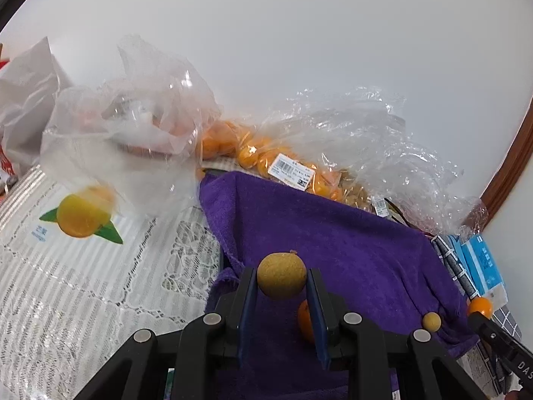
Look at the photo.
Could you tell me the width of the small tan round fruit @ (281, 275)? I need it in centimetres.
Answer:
about 2.5 cm
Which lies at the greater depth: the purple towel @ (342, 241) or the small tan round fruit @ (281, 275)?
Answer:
the purple towel
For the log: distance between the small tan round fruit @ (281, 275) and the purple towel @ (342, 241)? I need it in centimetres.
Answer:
about 18.8 cm
